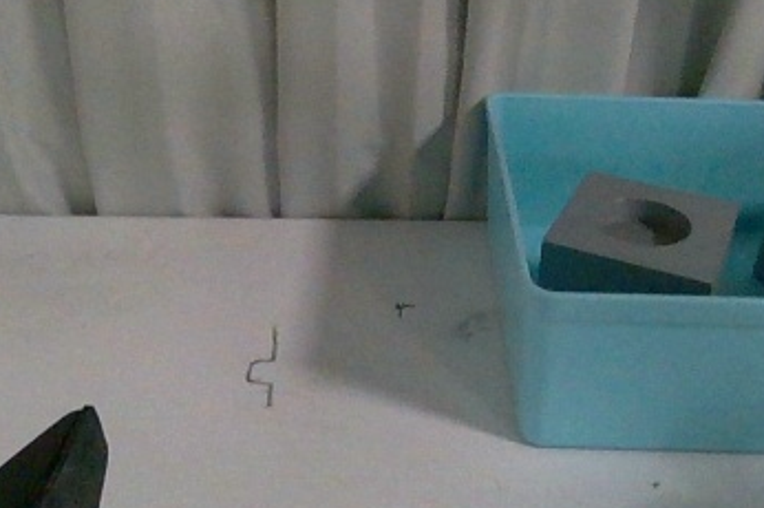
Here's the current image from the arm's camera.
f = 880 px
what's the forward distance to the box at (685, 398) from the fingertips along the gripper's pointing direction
0.259 metres

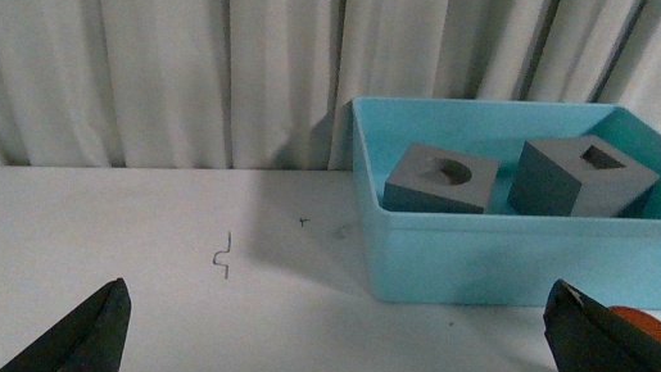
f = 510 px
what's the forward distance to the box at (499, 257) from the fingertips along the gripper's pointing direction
0.256 metres

